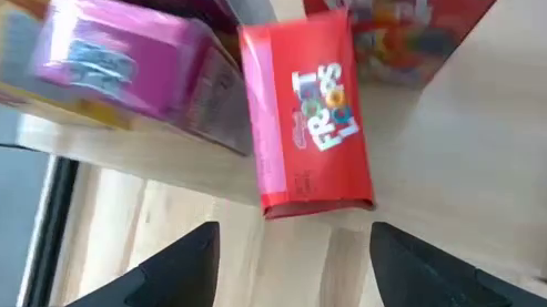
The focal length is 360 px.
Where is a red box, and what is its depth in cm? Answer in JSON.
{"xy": [309, 119], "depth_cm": 11.9}
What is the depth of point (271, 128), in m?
0.121
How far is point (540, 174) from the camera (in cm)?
22.4
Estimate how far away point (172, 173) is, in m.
0.265
